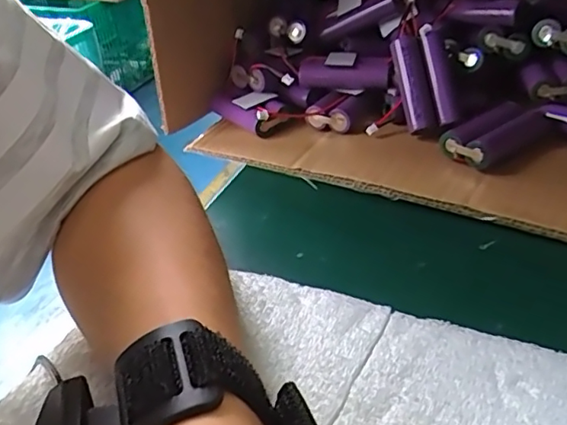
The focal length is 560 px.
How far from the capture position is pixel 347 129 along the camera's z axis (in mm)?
406

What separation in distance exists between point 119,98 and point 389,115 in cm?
19.9

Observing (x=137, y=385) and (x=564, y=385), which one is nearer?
(x=137, y=385)

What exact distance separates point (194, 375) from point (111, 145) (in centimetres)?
14.1

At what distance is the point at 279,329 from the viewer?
0.843ft

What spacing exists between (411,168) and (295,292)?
0.135 meters

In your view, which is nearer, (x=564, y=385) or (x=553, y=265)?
(x=564, y=385)

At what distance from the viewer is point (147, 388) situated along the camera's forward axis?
0.157 metres

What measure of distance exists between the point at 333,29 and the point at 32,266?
29.9 cm

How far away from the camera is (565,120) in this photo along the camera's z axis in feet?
1.255

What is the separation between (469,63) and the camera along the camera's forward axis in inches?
15.94

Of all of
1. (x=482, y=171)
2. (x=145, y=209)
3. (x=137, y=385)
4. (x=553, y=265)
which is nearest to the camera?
(x=137, y=385)

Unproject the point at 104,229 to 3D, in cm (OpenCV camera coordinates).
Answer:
(-7.9, 0.8, 24.6)

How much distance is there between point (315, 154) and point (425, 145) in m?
0.075

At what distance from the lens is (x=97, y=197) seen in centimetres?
25.9

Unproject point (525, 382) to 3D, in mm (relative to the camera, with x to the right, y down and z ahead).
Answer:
(96, 68, 227)

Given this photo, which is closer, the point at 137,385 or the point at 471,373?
the point at 137,385

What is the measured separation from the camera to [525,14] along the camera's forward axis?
0.404 meters

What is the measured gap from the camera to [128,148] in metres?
0.265

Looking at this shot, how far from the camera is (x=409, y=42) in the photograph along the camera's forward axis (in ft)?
1.291

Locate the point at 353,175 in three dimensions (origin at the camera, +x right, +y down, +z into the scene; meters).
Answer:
(0.044, -0.023, 0.361)

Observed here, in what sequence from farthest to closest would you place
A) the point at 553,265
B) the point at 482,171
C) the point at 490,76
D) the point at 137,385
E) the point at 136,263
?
the point at 490,76 → the point at 482,171 → the point at 553,265 → the point at 136,263 → the point at 137,385

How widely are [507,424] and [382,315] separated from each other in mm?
71
